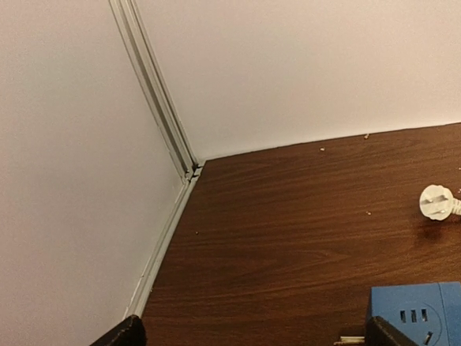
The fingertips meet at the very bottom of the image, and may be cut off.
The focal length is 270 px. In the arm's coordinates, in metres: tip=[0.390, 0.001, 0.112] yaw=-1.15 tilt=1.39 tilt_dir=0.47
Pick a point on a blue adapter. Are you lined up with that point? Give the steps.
Blue adapter: at (423, 324)
Going straight down, the gripper lands: below the picture
Gap right in the picture ≈ 0.081 m
Gap up in the picture ≈ 0.008 m
Picture right, in the arm's axes = (cos(yaw), sin(yaw)) = (cos(-1.15), sin(-1.15)) = (0.408, -0.913)
Picture up, in the arm's axes = (-sin(yaw), cos(yaw)) = (0.913, 0.408)
Move = gap right · picture right + gap up · picture up = 0.081 · (0.408, -0.913) + 0.008 · (0.913, 0.408) = (0.040, -0.071) m
Target = tip + move = (0.390, 0.001) + (0.040, -0.071) = (0.430, -0.070) m
Distance to move = √(0.040² + (-0.071)²) = 0.081 m
Lined up (within 0.02 m)? 0.081 ≥ 0.02, so no
